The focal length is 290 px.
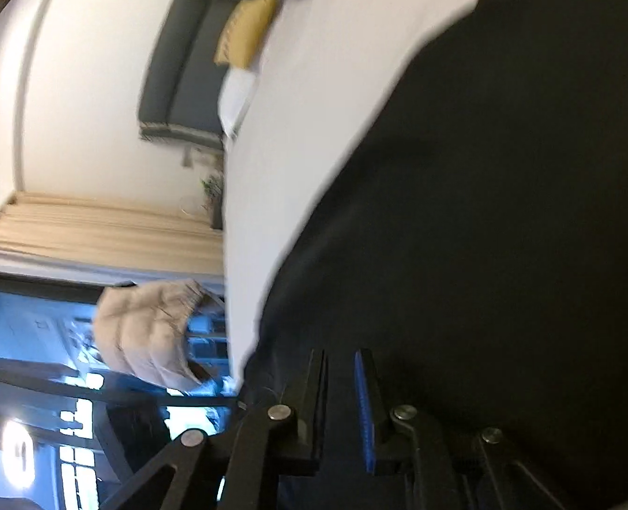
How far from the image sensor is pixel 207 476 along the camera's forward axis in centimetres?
5.6

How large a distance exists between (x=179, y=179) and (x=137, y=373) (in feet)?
4.325

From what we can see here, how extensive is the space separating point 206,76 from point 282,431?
180.0cm

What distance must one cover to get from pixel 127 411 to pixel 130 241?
1.663m

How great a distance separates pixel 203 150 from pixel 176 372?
1370mm

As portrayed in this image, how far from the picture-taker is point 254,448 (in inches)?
2.47

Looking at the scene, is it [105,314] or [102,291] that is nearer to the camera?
[105,314]

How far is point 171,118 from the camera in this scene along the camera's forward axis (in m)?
1.486

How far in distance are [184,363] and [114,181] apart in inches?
57.29

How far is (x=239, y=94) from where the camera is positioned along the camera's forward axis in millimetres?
1207

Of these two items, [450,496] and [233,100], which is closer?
[450,496]

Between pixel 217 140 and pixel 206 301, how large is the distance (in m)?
1.026

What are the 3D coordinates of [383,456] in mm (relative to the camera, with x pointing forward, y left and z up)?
(62, -18, -54)

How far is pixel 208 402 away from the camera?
4.128 feet

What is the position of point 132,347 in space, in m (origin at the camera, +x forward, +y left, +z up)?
(0.973, 0.756, -0.355)

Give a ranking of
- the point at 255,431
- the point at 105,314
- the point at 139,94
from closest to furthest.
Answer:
the point at 255,431, the point at 105,314, the point at 139,94

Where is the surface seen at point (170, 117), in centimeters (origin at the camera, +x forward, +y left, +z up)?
(148.0, 88.9, 85.5)

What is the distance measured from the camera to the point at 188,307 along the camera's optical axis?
115.1cm

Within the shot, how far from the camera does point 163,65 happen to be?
1.250 meters

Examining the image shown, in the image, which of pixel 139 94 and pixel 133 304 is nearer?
pixel 133 304

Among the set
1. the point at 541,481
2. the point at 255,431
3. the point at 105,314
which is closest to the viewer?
the point at 541,481

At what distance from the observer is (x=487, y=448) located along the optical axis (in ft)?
0.183

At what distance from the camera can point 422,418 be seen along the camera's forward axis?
7.4 cm
